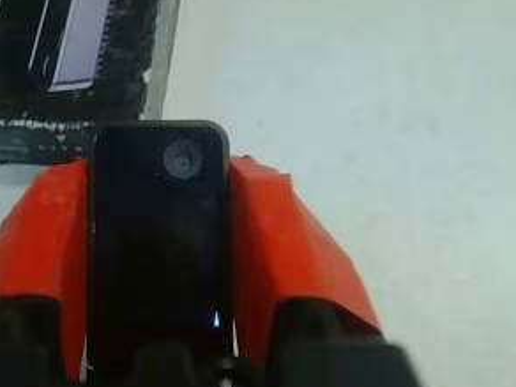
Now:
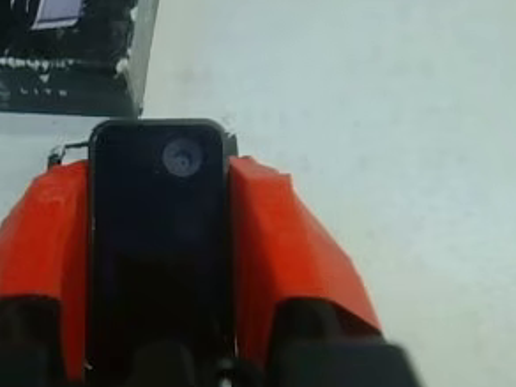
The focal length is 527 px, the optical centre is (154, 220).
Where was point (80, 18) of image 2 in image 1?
[95, 80]
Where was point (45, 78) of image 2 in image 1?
[61, 138]
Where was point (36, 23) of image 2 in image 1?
[52, 86]
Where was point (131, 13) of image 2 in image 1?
[145, 75]
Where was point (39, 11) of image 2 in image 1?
[56, 74]
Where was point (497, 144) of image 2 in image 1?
[502, 202]
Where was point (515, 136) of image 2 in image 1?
out of view
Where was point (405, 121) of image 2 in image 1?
[411, 177]
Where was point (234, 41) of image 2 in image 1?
[244, 95]
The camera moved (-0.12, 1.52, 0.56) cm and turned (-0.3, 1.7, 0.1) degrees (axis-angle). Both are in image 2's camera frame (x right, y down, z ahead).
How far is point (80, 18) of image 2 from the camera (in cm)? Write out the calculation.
In image 1: (95, 80)
Lens distortion: small
Without the rotation = (95, 80) rotated by (0.3, -1.7, -0.1) degrees = (79, 77)
Shift in y = 77 - 18 = 59 px
Pixels from centre = 77 - 220 = -143 px
Depth = (focal length × move down - pixels from centre × move ahead) / shift = (527 × 1.52 - (-143) × 0.56) / 59 = (801.04 - (-80.08)) / 59 = 881.12 / 59 = 14.9 cm
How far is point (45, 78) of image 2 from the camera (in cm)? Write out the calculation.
In image 1: (61, 138)
Lens distortion: small
Without the rotation = (61, 138) rotated by (0.3, -1.7, -0.1) degrees = (45, 135)
Shift in y = 135 - 78 = 57 px
Pixels from centre = 135 - 220 = -85 px
Depth = (focal length × move down - pixels from centre × move ahead) / shift = (527 × 1.52 - (-85) × 0.56) / 57 = (801.04 - (-47.6)) / 57 = 848.64 / 57 = 14.9 cm
